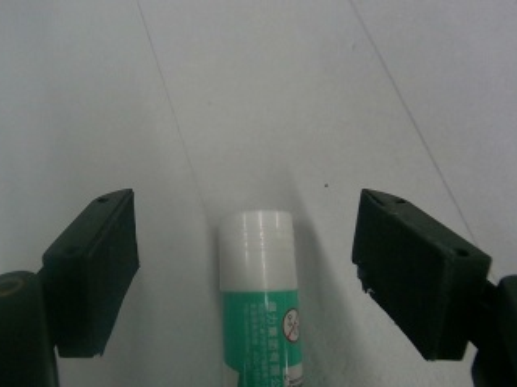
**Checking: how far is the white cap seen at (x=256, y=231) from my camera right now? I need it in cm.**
11.0 centimetres

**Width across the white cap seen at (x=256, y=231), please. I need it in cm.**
2.3 centimetres

